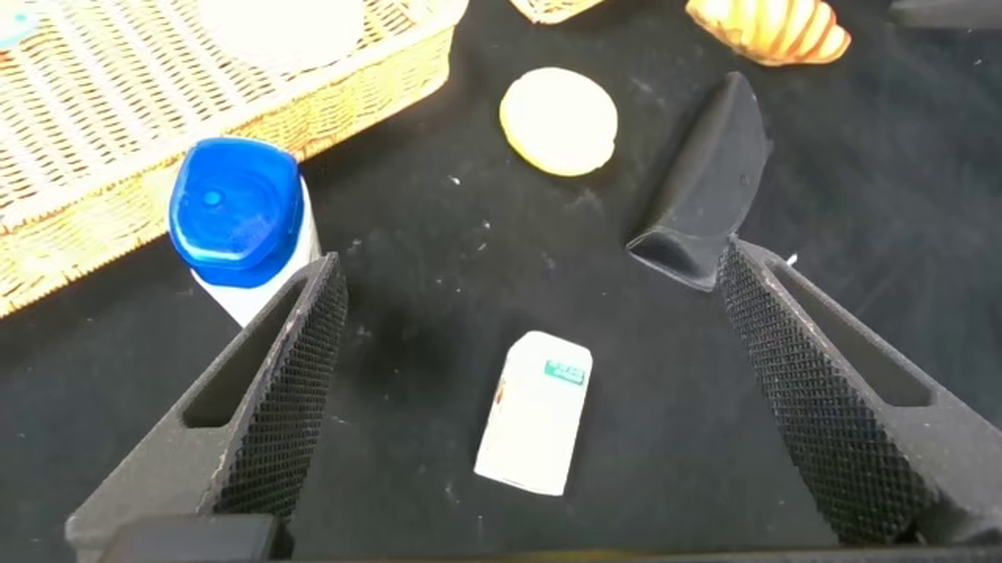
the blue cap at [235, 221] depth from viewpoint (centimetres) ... 14.3
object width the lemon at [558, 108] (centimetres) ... 8.1
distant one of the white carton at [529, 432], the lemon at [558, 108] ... lemon
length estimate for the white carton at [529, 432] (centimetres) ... 7.9
